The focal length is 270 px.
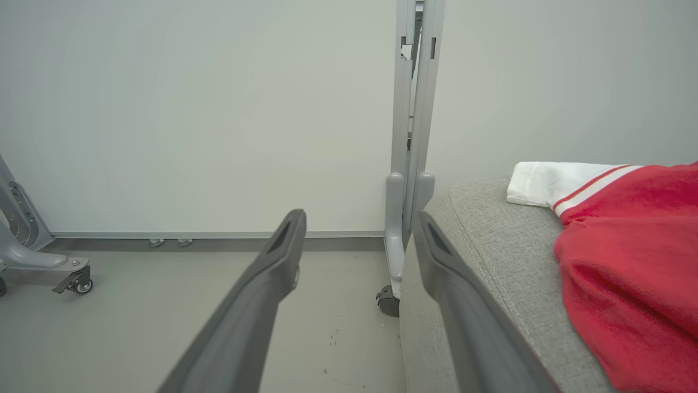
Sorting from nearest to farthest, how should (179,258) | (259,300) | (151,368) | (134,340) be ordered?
(259,300) → (151,368) → (134,340) → (179,258)

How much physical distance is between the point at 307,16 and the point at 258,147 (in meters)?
0.272

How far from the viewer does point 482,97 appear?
1.711ft

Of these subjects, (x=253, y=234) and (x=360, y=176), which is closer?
(x=360, y=176)

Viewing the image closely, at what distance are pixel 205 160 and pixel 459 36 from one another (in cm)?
57.8

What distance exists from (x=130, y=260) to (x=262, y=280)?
2.872ft

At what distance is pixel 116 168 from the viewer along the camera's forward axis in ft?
2.016

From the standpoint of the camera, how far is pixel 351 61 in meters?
0.503

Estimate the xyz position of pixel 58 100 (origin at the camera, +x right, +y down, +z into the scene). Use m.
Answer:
(-0.625, -0.204, 0.545)

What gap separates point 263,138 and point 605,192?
0.548m

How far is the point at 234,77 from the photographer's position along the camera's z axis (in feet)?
1.707

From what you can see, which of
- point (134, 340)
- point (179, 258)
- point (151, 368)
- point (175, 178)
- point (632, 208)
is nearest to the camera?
point (632, 208)

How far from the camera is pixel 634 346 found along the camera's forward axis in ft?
0.376

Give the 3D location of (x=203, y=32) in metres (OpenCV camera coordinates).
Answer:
(-0.268, -0.302, 0.486)

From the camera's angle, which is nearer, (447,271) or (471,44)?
(447,271)

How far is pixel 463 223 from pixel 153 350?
59.4 centimetres

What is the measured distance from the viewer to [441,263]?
8.2 cm

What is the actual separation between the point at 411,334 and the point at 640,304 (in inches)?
8.58

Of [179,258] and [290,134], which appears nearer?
[290,134]

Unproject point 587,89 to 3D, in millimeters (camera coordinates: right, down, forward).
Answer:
(468, -206, 504)

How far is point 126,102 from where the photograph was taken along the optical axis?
545 mm

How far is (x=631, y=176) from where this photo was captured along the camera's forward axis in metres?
0.185

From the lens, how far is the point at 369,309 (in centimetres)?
55.4
